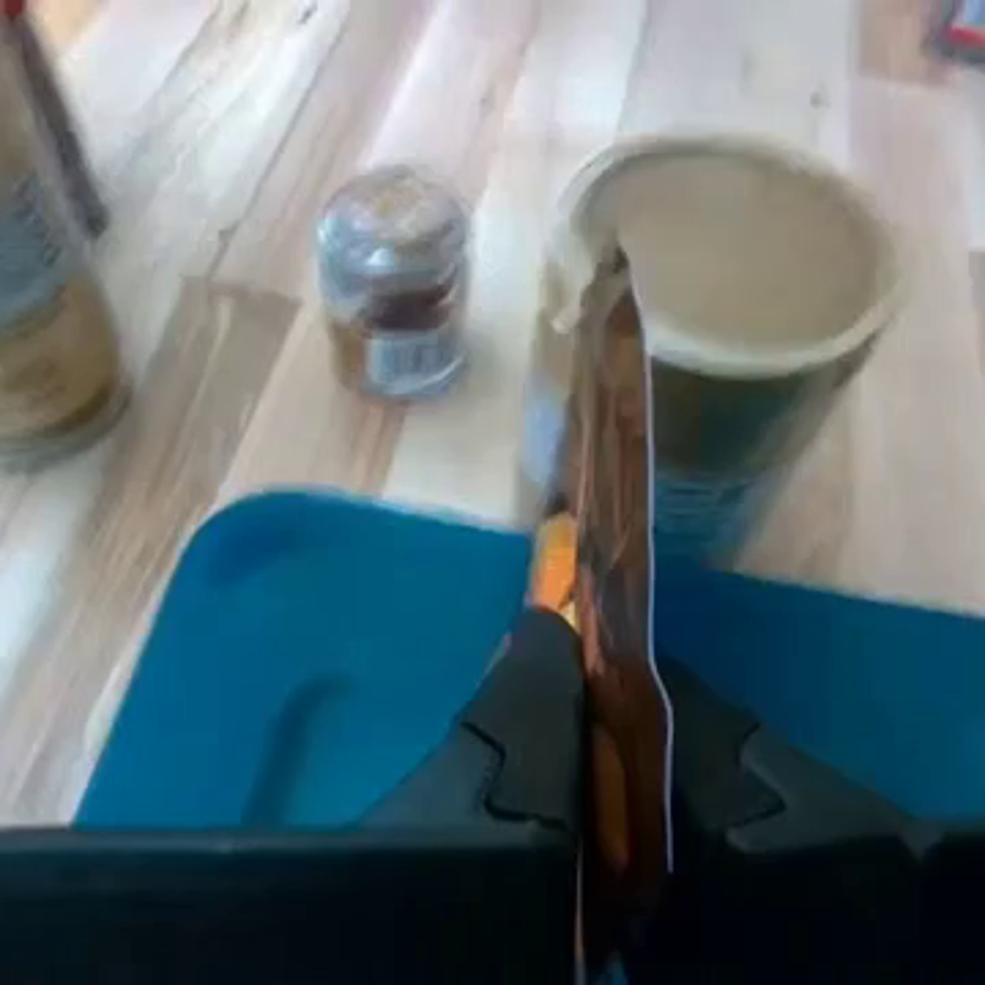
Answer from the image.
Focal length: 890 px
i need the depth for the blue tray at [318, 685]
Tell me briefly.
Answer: Approximately 20.8 centimetres.
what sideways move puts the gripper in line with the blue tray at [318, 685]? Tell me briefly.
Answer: About 5.1 centimetres left.
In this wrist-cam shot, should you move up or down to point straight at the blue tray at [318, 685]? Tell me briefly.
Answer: Down, in the camera frame.
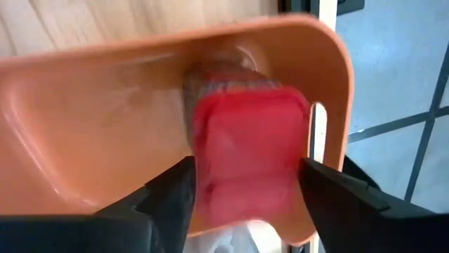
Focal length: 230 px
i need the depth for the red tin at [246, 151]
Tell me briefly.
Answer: Approximately 9.8 centimetres.
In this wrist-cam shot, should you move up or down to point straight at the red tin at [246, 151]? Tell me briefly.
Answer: Up, in the camera frame.
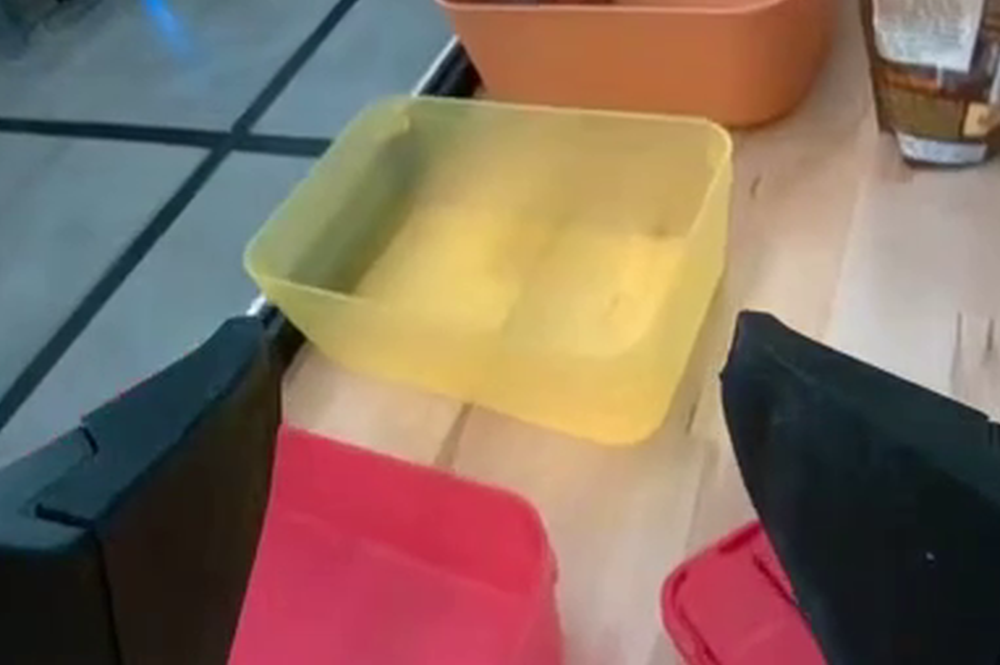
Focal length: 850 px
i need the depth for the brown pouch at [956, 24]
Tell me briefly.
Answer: Approximately 34.7 centimetres.
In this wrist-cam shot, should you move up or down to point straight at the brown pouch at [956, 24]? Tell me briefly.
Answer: Up, in the camera frame.
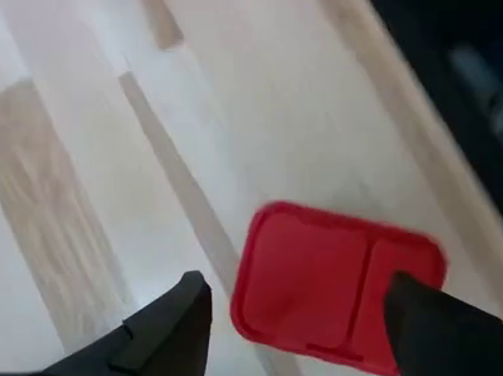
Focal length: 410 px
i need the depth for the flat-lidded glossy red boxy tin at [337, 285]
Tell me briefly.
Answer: Approximately 13.3 centimetres.
